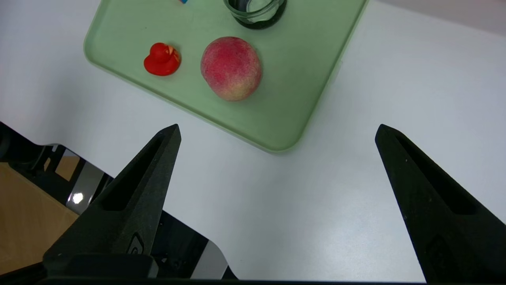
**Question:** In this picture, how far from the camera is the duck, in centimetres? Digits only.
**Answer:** 34.6

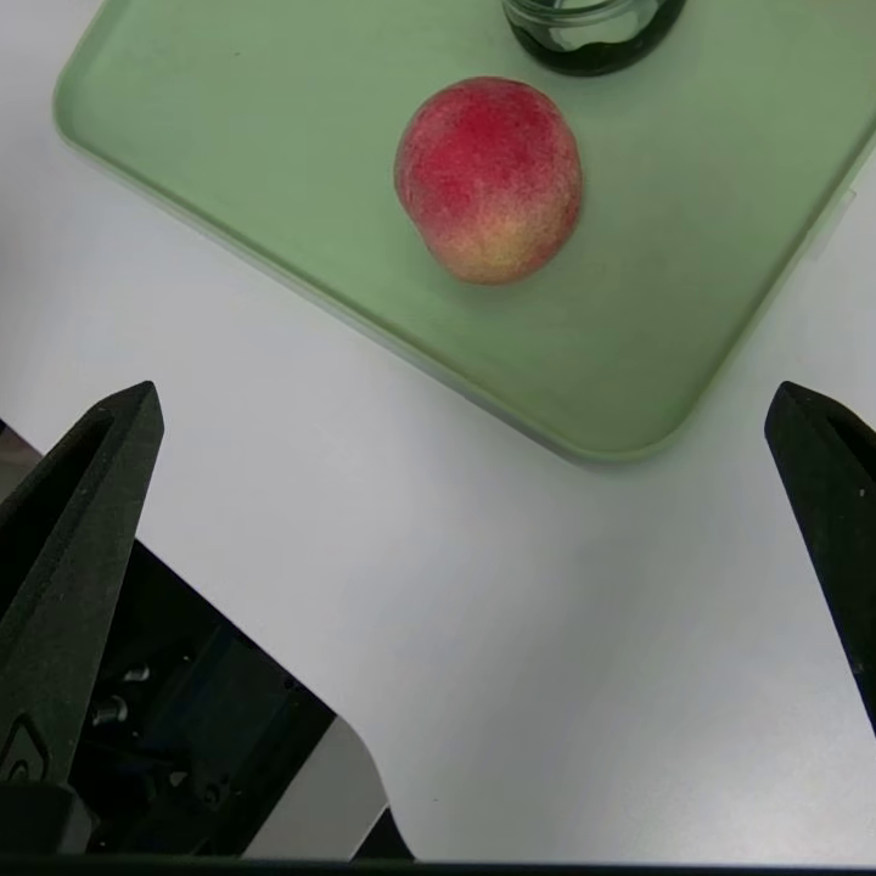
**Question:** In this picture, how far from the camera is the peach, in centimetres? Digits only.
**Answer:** 27.6

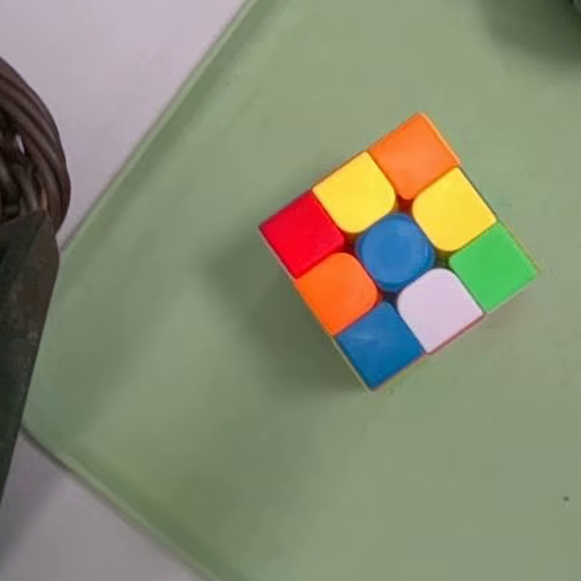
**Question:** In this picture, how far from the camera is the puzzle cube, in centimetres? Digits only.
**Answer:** 23.3

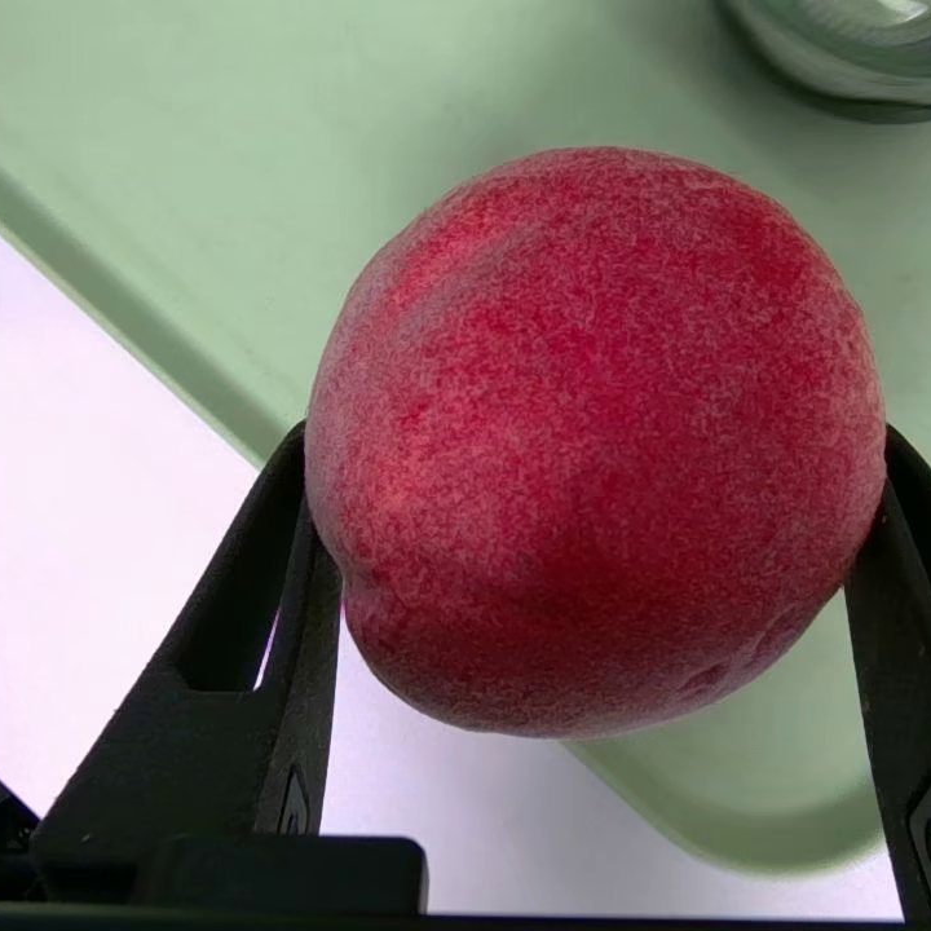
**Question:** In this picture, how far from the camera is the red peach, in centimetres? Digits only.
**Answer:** 8.2

